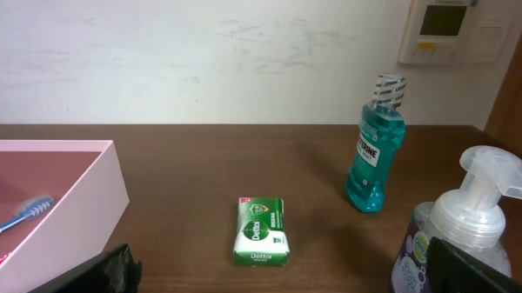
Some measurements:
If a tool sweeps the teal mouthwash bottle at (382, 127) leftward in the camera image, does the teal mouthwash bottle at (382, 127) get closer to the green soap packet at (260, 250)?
Yes.
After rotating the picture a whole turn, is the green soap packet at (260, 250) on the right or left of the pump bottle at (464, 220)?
Left.
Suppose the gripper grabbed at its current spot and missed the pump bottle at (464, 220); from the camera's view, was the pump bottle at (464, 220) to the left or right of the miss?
Right.
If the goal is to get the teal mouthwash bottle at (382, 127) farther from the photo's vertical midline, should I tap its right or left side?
Left.
